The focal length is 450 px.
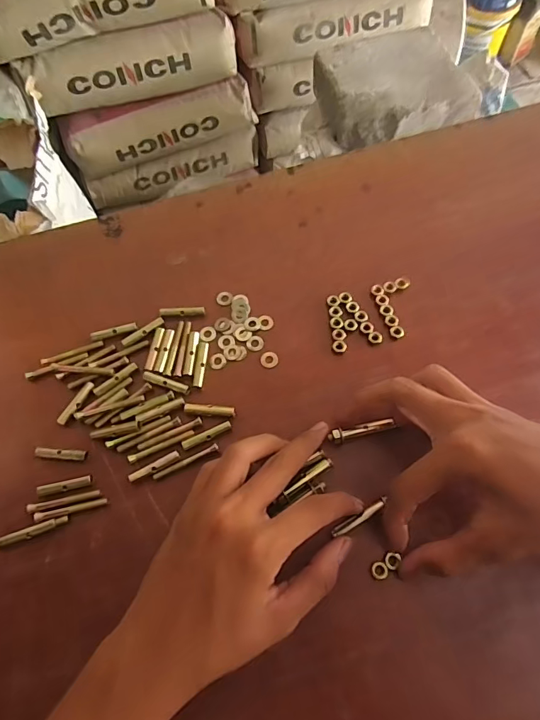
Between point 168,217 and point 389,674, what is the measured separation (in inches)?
15.17

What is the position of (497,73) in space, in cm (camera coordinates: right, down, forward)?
(37.5, -47.3, 73.8)

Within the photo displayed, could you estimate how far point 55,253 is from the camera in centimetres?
41.0

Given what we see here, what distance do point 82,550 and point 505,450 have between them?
0.863 ft

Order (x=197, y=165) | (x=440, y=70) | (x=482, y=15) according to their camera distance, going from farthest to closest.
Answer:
(x=482, y=15)
(x=197, y=165)
(x=440, y=70)

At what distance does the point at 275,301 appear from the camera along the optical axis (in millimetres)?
368

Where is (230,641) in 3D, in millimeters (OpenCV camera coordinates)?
(-21, 147, 234)

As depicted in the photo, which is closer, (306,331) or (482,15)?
(306,331)

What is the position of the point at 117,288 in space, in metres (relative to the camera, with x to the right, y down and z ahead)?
(-0.133, -0.062, 0.391)

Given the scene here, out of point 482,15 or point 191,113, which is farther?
point 482,15

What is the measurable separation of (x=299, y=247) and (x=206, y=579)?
27.2cm

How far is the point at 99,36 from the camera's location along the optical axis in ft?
2.552

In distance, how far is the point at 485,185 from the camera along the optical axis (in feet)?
1.349

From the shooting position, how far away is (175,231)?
15.99 inches

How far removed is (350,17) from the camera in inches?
34.76

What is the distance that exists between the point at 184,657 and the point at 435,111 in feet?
2.424

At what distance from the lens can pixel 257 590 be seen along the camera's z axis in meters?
0.236

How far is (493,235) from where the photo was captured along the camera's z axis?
1.274 ft

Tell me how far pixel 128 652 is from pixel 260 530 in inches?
3.63

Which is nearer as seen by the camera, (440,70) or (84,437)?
(84,437)

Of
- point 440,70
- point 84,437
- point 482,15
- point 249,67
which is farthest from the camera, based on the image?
point 482,15

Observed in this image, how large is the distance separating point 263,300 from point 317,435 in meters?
0.125

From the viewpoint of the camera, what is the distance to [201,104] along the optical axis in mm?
933
